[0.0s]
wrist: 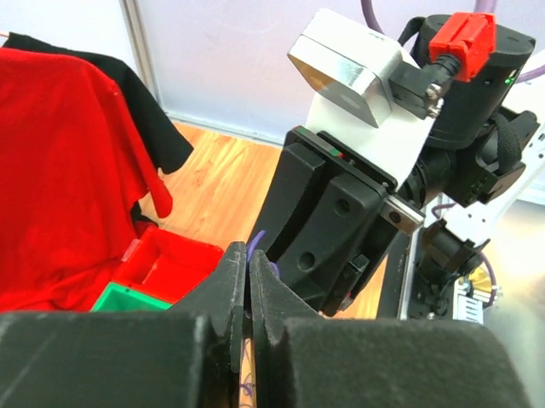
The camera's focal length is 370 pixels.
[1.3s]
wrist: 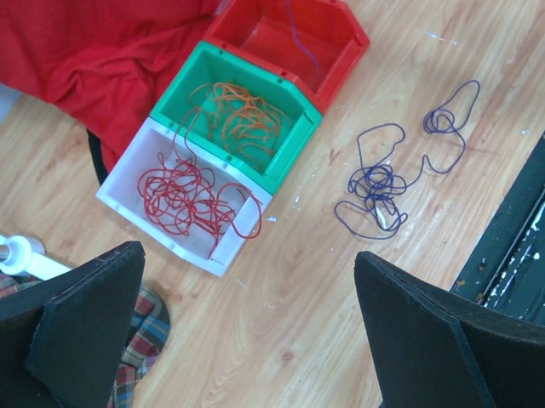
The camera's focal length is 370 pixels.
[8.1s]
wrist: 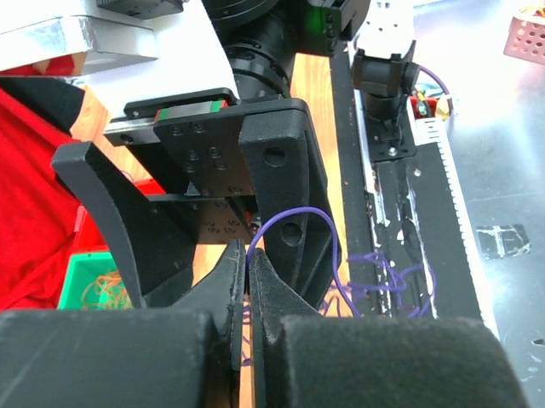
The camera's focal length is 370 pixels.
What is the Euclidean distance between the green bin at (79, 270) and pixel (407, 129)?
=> Roughly 22.2 inches
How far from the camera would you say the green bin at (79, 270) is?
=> Roughly 21.5 inches
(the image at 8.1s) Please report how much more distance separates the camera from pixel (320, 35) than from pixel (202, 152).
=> Roughly 3.2 inches
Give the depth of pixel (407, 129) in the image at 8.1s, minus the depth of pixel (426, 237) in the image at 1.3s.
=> 5.9 inches
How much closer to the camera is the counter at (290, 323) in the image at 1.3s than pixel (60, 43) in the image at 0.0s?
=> 9.1 inches
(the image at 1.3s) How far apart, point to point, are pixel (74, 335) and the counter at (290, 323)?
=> Roughly 15.4 inches
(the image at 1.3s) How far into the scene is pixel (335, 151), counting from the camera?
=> Roughly 19.5 inches
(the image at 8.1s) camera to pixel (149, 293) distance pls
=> Roughly 6.3 inches
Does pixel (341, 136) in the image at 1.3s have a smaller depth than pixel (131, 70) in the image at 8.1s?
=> No
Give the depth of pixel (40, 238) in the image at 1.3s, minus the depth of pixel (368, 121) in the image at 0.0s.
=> 14.1 inches
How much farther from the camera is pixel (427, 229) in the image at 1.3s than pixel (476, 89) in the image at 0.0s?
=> 10.5 inches
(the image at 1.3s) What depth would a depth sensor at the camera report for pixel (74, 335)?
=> Roughly 3.5 inches
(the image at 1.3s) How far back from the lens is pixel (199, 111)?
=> Roughly 20.3 inches
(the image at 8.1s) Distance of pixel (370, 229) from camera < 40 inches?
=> Yes
